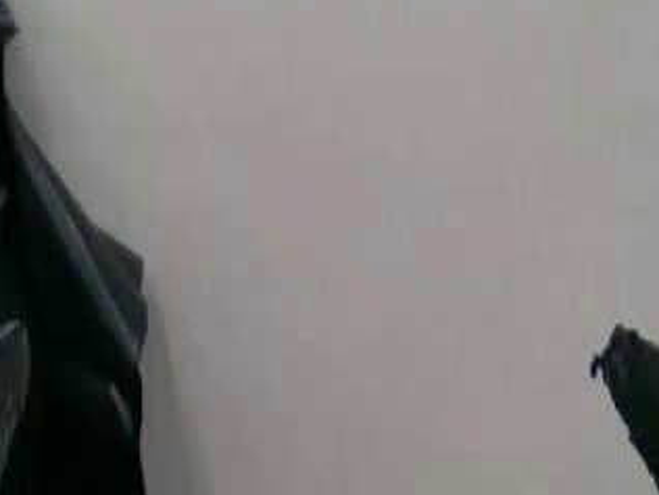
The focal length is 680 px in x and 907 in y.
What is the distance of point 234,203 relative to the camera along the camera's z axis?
402mm

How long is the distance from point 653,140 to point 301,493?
24.2 centimetres

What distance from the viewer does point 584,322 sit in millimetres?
391

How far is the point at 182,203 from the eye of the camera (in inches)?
15.92

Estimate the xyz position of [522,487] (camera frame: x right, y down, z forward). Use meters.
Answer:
(0.109, 0.104, 0.398)

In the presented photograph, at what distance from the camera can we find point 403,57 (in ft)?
1.29

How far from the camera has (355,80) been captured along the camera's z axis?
39.4 cm

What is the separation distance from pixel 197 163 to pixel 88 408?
125mm

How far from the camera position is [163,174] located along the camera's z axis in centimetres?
40.5

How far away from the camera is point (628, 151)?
0.39 meters

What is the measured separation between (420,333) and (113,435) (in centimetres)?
17.8

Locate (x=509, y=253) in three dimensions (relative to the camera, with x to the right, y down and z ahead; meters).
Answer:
(0.098, 0.003, 0.392)

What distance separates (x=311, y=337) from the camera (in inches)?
15.85

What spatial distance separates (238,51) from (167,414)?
0.559ft

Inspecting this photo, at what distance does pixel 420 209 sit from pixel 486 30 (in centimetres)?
7.9

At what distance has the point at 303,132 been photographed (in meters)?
0.40

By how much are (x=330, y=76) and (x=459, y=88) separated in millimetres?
71

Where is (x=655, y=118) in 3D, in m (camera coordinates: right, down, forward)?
(0.168, -0.049, 0.384)
